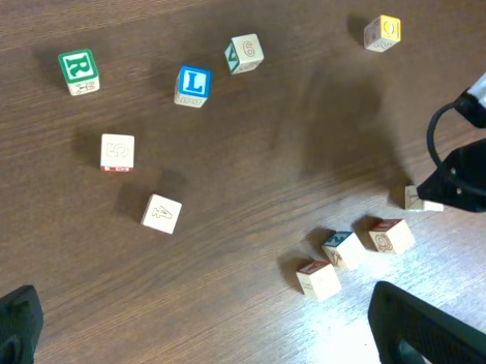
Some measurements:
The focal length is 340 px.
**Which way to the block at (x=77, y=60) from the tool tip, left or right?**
Left.

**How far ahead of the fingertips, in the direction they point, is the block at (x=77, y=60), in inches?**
Roughly 10.4 inches.

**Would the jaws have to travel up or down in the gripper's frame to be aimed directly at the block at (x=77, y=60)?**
Up.

